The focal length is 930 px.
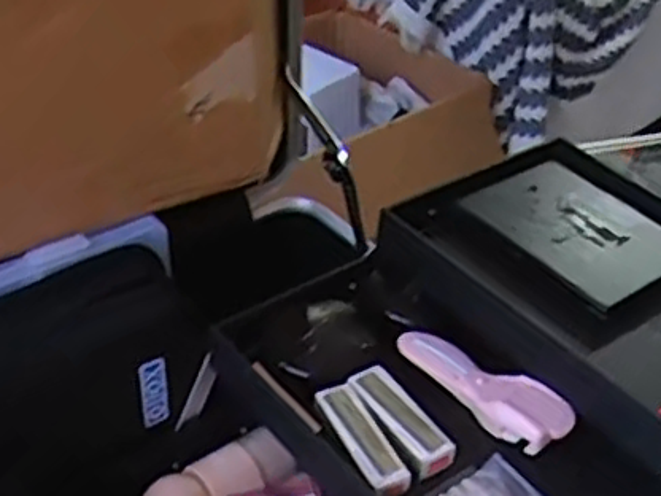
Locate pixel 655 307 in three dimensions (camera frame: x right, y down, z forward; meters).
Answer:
(0.182, 0.033, 0.523)

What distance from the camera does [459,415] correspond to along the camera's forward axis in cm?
49.5

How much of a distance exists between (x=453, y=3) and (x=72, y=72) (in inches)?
49.10

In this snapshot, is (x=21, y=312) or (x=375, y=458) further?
(x=21, y=312)

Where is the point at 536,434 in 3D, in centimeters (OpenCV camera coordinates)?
(10.2, 9.3, 46.4)

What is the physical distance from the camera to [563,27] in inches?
62.55

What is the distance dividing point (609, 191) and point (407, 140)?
44.38 inches

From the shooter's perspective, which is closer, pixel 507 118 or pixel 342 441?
pixel 342 441

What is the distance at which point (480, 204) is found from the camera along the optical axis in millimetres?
568

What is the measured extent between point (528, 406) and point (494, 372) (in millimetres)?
34

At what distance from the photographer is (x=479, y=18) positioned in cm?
161.8

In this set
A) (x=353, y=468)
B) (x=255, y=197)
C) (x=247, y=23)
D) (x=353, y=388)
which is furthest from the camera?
(x=255, y=197)

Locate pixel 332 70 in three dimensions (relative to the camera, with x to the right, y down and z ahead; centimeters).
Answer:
(0.4, -30.0, 157.9)

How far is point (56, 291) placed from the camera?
0.515 meters

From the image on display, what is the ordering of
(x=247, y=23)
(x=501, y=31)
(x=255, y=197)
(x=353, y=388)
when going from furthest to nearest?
(x=501, y=31) > (x=255, y=197) > (x=247, y=23) > (x=353, y=388)

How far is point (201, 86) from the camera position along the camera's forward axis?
532 mm

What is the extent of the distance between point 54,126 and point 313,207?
0.674 feet

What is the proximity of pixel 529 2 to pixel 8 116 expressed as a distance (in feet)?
4.042

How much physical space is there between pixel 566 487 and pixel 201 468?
0.201 m

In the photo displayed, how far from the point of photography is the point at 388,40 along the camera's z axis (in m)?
1.682

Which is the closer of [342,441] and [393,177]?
[342,441]

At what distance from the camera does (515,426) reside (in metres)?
0.470

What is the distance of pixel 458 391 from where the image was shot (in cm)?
49.6
